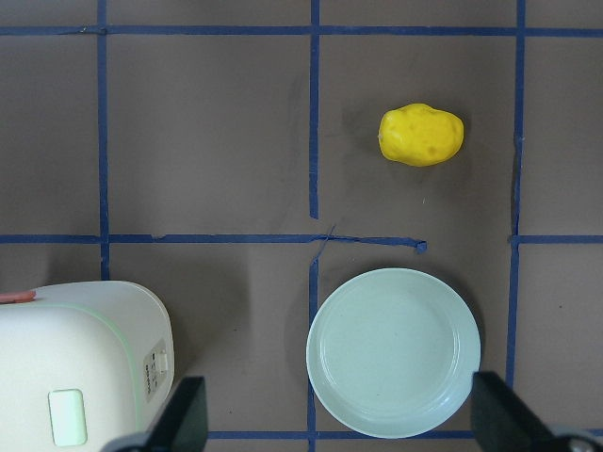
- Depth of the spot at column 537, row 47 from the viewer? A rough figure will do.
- 0.50 m.
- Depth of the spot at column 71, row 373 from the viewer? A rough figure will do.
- 0.33 m.
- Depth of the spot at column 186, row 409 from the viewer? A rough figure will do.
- 0.12 m.
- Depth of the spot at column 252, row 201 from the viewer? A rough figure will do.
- 0.51 m.
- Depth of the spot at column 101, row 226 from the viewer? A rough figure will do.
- 0.51 m.
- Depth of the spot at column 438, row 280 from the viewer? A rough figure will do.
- 0.49 m.
